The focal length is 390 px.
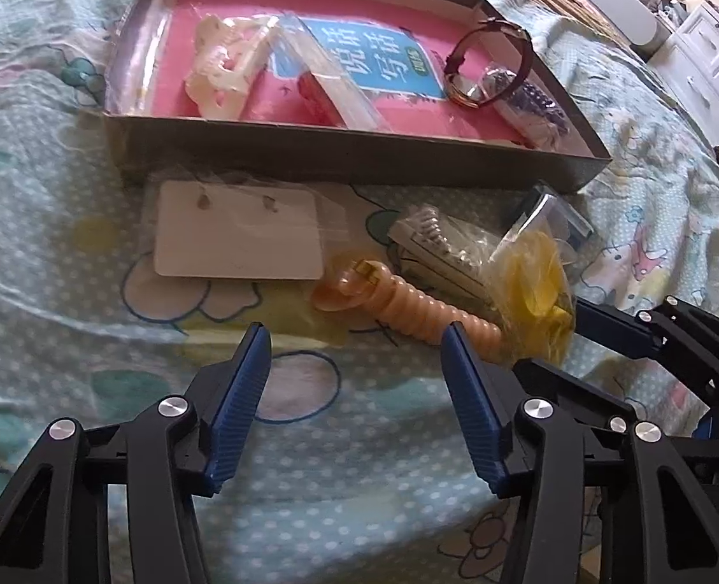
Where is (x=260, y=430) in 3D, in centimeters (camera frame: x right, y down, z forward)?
(-3.3, 4.7, 12.5)

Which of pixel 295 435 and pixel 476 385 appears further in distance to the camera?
pixel 295 435

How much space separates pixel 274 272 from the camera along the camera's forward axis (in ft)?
0.470

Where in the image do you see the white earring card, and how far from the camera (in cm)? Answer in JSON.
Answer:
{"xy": [239, 238], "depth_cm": 14.0}

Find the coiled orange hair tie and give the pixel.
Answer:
(405, 304)

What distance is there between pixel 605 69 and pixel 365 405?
0.590 metres

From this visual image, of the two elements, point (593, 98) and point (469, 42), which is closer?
point (469, 42)

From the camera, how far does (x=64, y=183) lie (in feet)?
0.419

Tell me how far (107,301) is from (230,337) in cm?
4.7

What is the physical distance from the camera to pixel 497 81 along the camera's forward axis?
0.771ft

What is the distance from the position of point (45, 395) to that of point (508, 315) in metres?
0.169

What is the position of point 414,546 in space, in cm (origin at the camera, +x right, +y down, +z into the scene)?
(1.9, 8.7, 11.2)

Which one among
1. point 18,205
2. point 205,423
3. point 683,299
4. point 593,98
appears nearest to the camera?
point 205,423

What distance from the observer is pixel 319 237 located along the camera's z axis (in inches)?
6.08

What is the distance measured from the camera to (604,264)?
0.721ft

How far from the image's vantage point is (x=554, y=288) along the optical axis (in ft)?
0.473

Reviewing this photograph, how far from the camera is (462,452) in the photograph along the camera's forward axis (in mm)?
142

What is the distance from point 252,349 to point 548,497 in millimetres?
81

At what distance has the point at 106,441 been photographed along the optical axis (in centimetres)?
7.3
